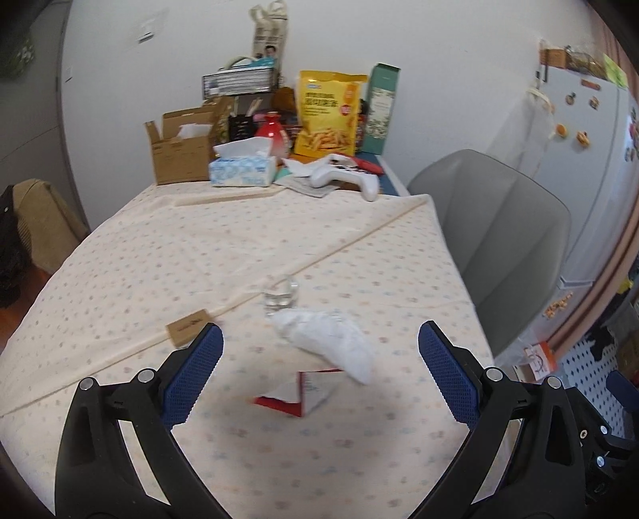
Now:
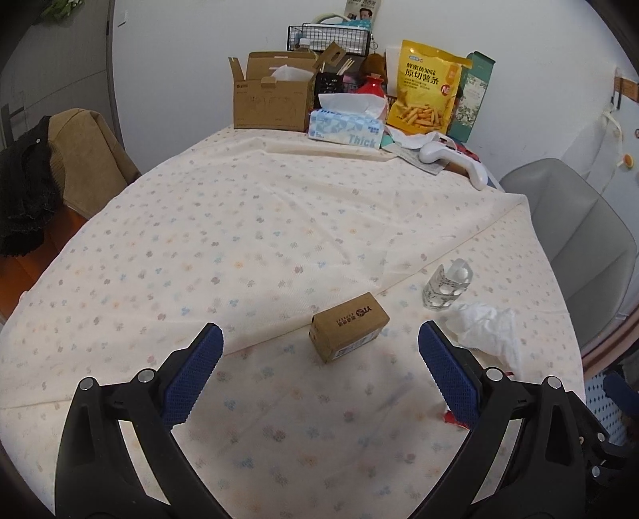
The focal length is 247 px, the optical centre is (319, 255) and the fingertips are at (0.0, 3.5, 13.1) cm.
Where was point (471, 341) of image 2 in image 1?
[297, 343]
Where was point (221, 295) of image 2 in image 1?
[129, 320]
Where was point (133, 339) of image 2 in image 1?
[82, 353]
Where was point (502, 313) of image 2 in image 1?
[325, 316]
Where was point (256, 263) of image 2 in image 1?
[151, 296]
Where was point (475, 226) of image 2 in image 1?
[339, 240]
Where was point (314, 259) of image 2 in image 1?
[188, 289]
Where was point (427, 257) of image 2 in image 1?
[275, 276]
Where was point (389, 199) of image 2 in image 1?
[259, 231]
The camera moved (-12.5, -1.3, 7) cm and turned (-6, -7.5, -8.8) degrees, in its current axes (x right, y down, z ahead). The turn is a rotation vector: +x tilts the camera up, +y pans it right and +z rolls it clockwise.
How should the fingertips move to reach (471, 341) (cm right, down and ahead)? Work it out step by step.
Match in image 1: (297, 343)
Lens distortion: too large to triangulate
Depth by eye ~ 16.3 cm
Right of the camera ~ 12.3 cm
Down from the camera ~ 7.0 cm
From the fingertips = (right, down, depth) - fingertips = (12.3, 7.0, 16.3) - (0.0, 3.5, 13.1) = (12.3, 3.5, 3.2) cm
Would the fingertips close on that exact spot? no
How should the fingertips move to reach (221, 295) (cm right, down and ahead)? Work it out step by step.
Match in image 1: (129, 320)
Lens distortion: too large to triangulate
Depth by eye ~ 18.6 cm
Right of the camera ~ -7.9 cm
Down from the camera ~ 3.2 cm
From the fingertips = (right, down, depth) - fingertips = (-7.9, 3.2, 18.6) - (0.0, 3.5, 13.1) = (-7.9, -0.3, 5.5) cm
Would the fingertips close on that exact spot? no
